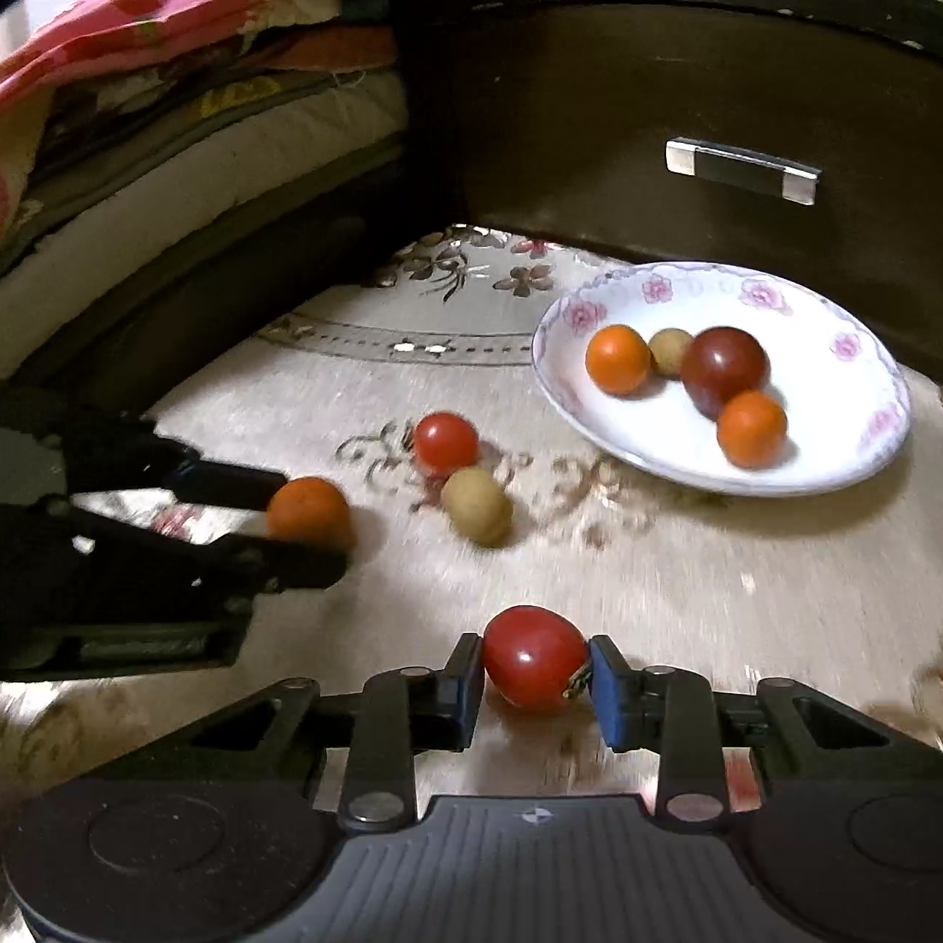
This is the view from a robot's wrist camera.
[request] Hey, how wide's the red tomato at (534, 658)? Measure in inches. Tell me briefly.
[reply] The width across the red tomato at (534, 658) works out to 1.0 inches.
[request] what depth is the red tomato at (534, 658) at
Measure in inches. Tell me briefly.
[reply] In this image, the depth of the red tomato at (534, 658) is roughly 5.1 inches.
